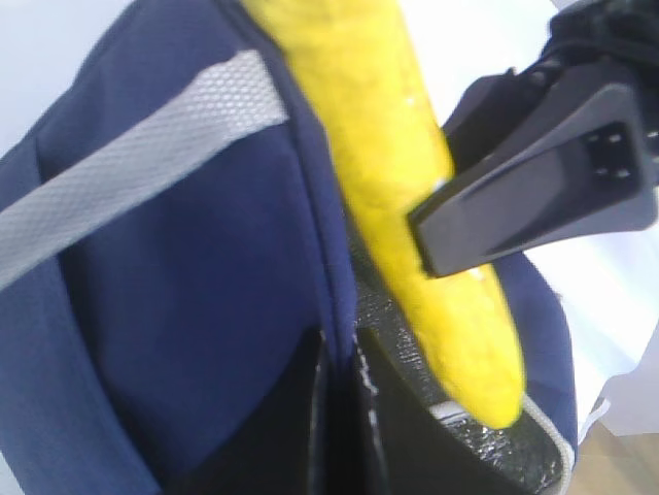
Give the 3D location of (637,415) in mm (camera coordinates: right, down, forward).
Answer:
(923, 550, 1528)

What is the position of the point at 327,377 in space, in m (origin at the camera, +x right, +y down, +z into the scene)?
(0.000, 0.028, 0.096)

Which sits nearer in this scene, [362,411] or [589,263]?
[362,411]

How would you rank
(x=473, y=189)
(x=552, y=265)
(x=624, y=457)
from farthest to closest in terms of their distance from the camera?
(x=624, y=457) > (x=552, y=265) > (x=473, y=189)

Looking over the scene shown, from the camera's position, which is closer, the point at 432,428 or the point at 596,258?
the point at 432,428

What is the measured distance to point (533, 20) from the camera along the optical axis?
73.8 centimetres

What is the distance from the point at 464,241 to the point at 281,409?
7.2cm

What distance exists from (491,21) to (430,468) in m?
0.715

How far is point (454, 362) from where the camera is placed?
149mm

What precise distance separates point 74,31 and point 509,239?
1.188 feet

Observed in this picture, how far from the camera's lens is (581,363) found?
48.9cm

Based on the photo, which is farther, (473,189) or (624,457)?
(624,457)

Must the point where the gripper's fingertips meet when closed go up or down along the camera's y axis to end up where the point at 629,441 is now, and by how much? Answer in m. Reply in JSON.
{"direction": "down", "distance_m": 0.718}

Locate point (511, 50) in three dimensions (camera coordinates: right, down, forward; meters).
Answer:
(0.238, -0.237, 0.669)

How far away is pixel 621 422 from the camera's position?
160.5 cm

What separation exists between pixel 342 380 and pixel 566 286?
487 mm

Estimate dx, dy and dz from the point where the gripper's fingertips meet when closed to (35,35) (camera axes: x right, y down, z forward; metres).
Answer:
(-0.207, -0.167, 0.235)

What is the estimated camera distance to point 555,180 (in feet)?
0.451

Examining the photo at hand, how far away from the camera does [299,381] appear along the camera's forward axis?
91mm

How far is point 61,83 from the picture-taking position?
0.350 m

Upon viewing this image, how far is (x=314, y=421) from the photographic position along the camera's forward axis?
0.079m

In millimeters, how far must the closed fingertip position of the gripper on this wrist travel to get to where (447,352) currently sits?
42

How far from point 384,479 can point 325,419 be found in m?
0.026

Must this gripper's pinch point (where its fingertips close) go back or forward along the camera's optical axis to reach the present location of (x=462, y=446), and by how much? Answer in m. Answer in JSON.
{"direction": "back", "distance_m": 0.048}

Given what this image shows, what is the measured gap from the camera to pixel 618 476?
5.667 ft

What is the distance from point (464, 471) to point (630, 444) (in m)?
2.166

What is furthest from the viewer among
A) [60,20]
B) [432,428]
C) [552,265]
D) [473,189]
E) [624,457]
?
[624,457]
